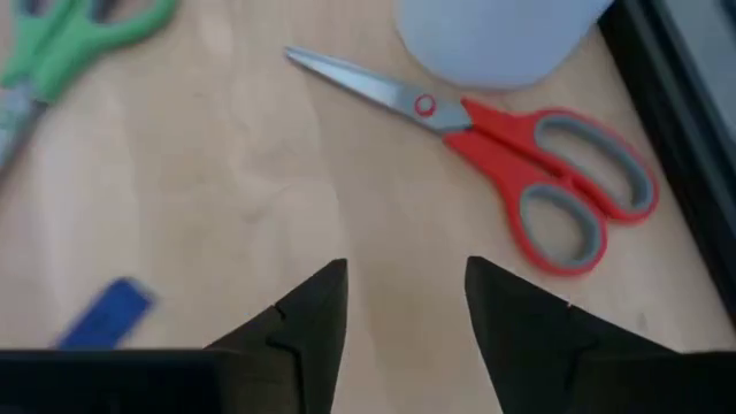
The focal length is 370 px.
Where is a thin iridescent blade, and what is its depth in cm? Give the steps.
Pixel: (441, 114)
Endpoints: (300, 64), (470, 126)
Size in pixels = √((470 - 300)² + (126 - 64)²) = 181 px
Physical size ≈ 9.3 cm
Distance from the camera = focal length × physical size / size in pixels = 370 × 9.3 / 181 = 19.0 cm
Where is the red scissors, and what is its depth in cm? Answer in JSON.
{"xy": [495, 137], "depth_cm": 17.9}
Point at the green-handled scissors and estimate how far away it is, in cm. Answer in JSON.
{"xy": [64, 33], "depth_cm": 18.9}
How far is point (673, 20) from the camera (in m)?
0.180
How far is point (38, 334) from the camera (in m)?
0.167
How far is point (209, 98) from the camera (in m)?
0.190
